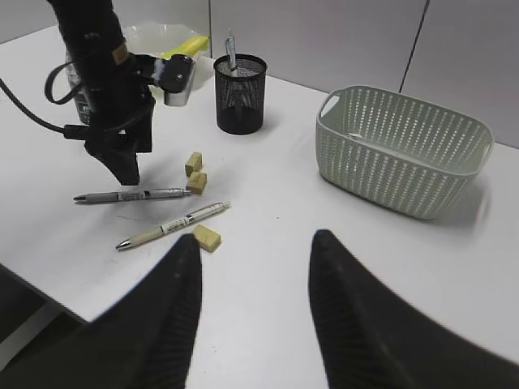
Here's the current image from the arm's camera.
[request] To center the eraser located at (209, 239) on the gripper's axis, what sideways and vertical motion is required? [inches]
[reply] left: 2.0in and down: 7.0in
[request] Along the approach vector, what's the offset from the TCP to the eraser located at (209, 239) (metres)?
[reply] approx. 0.286m
